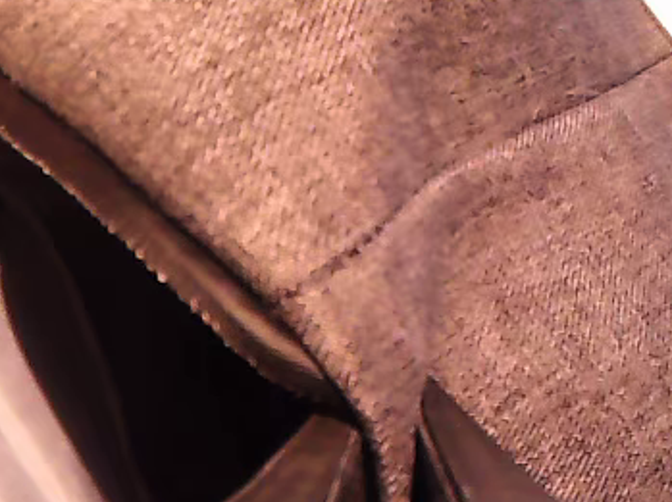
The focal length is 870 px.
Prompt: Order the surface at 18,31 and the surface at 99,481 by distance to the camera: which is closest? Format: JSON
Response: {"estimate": "surface at 18,31"}

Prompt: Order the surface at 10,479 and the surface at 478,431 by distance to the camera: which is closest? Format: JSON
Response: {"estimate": "surface at 478,431"}

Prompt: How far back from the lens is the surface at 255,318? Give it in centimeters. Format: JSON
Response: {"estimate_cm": 11.5}

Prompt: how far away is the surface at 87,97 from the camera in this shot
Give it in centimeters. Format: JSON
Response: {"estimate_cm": 11.9}

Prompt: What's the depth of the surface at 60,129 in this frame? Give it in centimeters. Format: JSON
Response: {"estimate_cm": 12.0}

